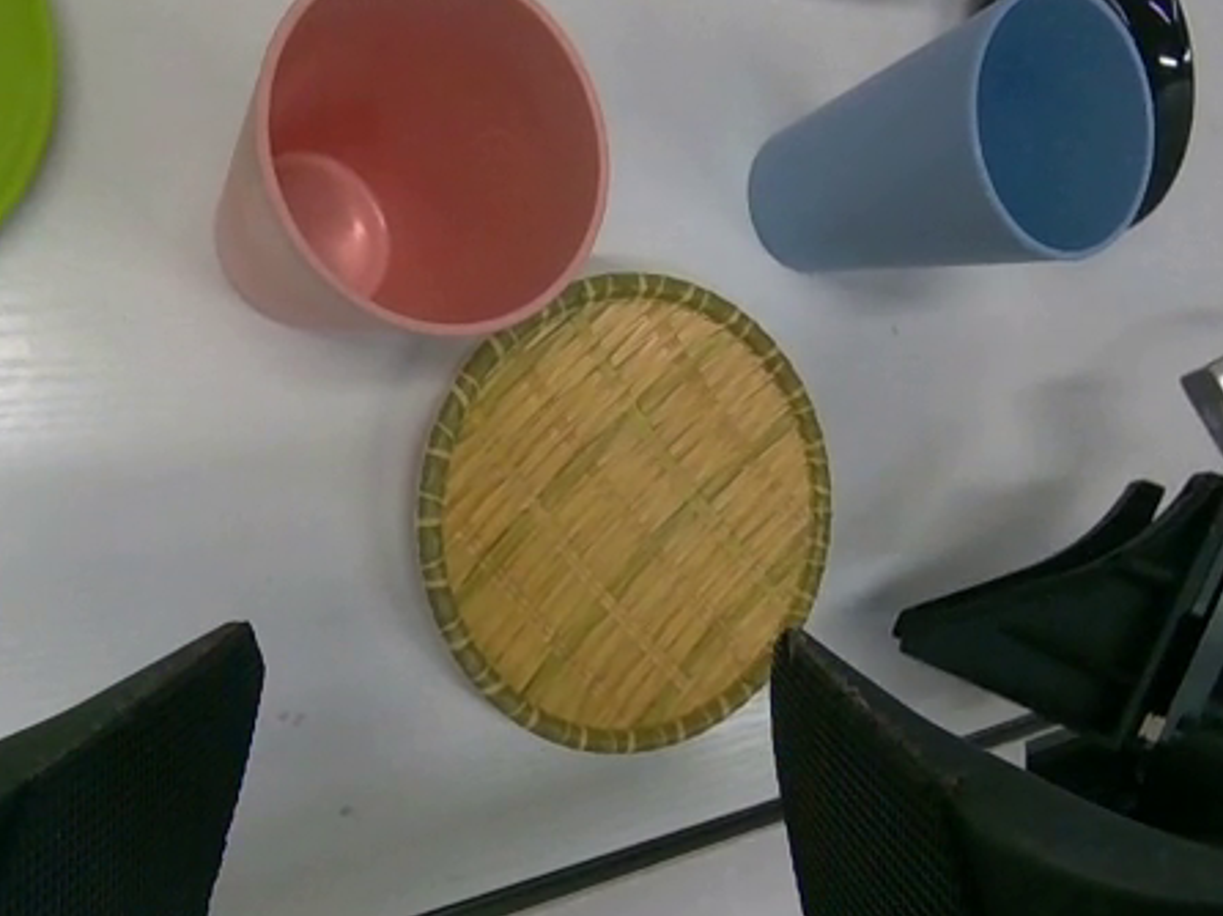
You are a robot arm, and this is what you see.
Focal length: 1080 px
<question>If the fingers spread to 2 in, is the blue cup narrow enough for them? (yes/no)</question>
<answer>no</answer>
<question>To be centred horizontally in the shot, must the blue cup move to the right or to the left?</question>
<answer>left</answer>
